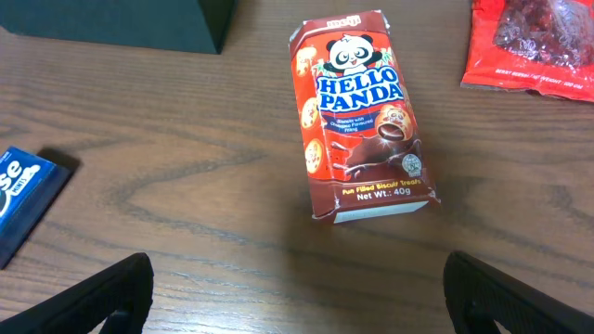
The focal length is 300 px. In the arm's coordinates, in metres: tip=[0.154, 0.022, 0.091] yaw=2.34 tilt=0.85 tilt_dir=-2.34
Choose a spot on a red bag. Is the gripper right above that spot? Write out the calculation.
Red bag: at (537, 46)
Going straight down, the gripper lands at: (300, 287)
Error right in the picture ≈ 0.174 m
Error up in the picture ≈ 0.163 m
Picture right, in the arm's axes = (cos(yaw), sin(yaw)) = (cos(2.34), sin(2.34)) = (-0.696, 0.718)
Picture up, in the arm's axes = (-sin(yaw), cos(yaw)) = (-0.718, -0.696)
Move = error right * picture right + error up * picture up = 0.174 * (-0.696, 0.718) + 0.163 * (-0.718, -0.696) = (-0.238, 0.011) m
Goal = tip + move = (0.154, 0.022) + (-0.238, 0.011) = (-0.084, 0.033) m
Length of the move = sqrt((-0.238)^2 + 0.011^2) = 0.238 m
Lined up (within 0.02 m)? 0.238 >= 0.02, so no
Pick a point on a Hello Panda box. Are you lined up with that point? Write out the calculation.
Hello Panda box: at (361, 117)
Going straight down, the gripper lands at: (300, 287)
Error right in the picture ≈ 0.039 m
Error up in the picture ≈ 0.096 m
Picture right, in the arm's axes = (cos(yaw), sin(yaw)) = (cos(2.34), sin(2.34)) = (-0.696, 0.718)
Picture up, in the arm's axes = (-sin(yaw), cos(yaw)) = (-0.718, -0.696)
Move = error right * picture right + error up * picture up = 0.039 * (-0.696, 0.718) + 0.096 * (-0.718, -0.696) = (-0.096, -0.039) m
Goal = tip + move = (0.154, 0.022) + (-0.096, -0.039) = (0.058, -0.017) m
Length of the move = sqrt((-0.096)^2 + (-0.039)^2) = 0.104 m
Lined up (within 0.02 m)? 0.104 >= 0.02, so no
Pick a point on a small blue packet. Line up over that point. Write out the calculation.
Small blue packet: at (22, 200)
Going straight down, the gripper lands at: (300, 287)
Error right in the picture ≈ -0.183 m
Error up in the picture ≈ 0.050 m
Picture right, in the arm's axes = (cos(yaw), sin(yaw)) = (cos(2.34), sin(2.34)) = (-0.696, 0.718)
Picture up, in the arm's axes = (-sin(yaw), cos(yaw)) = (-0.718, -0.696)
Move = error right * picture right + error up * picture up = -0.183 * (-0.696, 0.718) + 0.050 * (-0.718, -0.696) = (0.091, -0.166) m
Goal = tip + move = (0.154, 0.022) + (0.091, -0.166) = (0.245, -0.144) m
Length of the move = sqrt(0.091^2 + (-0.166)^2) = 0.189 m
Lined up to begin with (within 0.02 m)? 0.189 >= 0.02, so no
